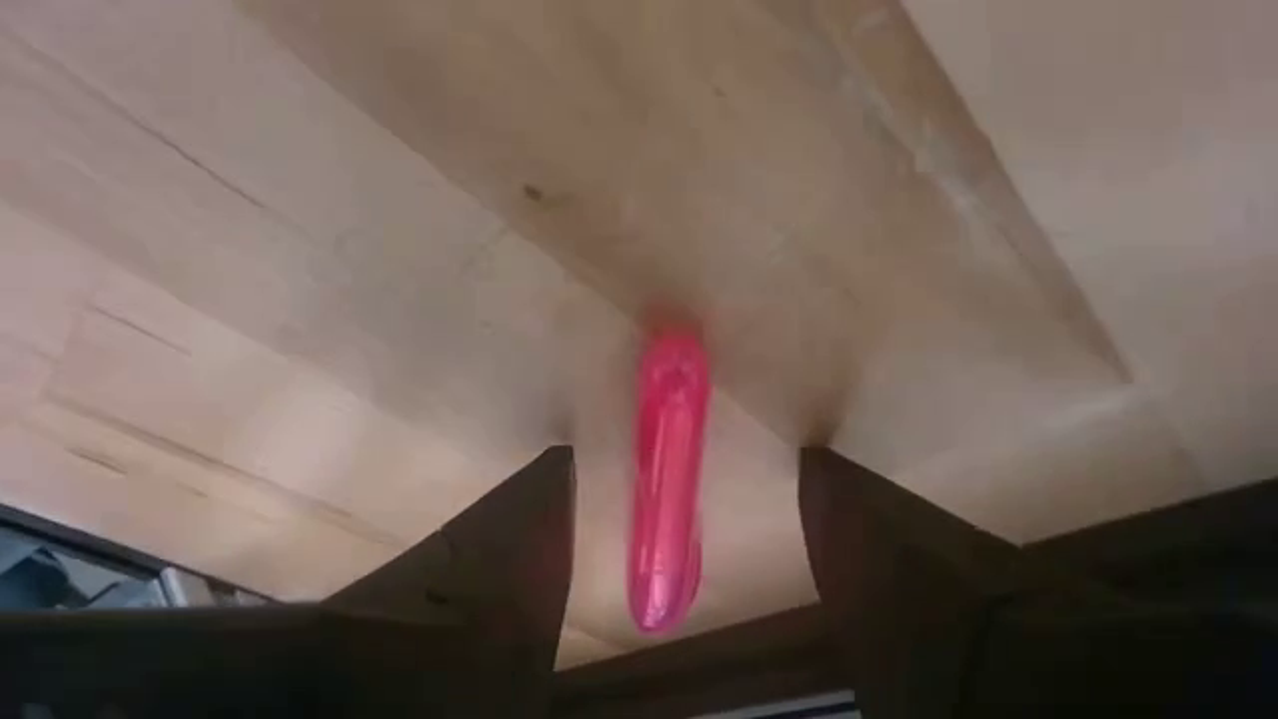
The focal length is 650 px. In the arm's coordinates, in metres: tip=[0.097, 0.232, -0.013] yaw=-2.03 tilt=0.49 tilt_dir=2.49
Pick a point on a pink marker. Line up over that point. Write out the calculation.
Pink marker: pixel (667, 480)
Where the gripper would land: (696, 473)
Gap right in the picture ≈ -0.005 m
Gap up in the picture ≈ 0.006 m
Picture right, in the arm's axes = (cos(yaw), sin(yaw)) = (cos(-2.03), sin(-2.03)) = (-0.443, -0.896)
Picture up, in the arm's axes = (-sin(yaw), cos(yaw)) = (0.896, -0.443)
Move = gap right * picture right + gap up * picture up = -0.005 * (-0.443, -0.896) + 0.006 * (0.896, -0.443) = (0.008, 0.002) m
New position = tip + move = (0.097, 0.232) + (0.008, 0.002) = (0.105, 0.234) m
Distance to move = sqrt(0.008^2 + 0.002^2) = 0.008 m
Lined up before moving (within 0.02 m)? 0.008 < 0.02, so yes
